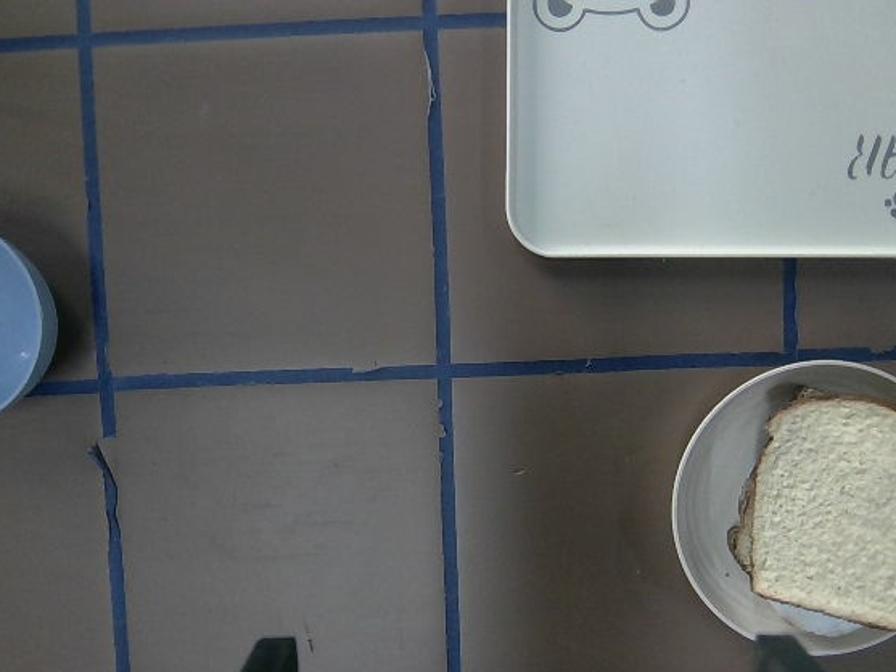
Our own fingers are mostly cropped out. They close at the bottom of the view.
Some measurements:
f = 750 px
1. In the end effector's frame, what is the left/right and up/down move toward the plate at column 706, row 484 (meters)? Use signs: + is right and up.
(0.154, -0.049)
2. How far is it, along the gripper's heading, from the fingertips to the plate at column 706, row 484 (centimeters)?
35.3
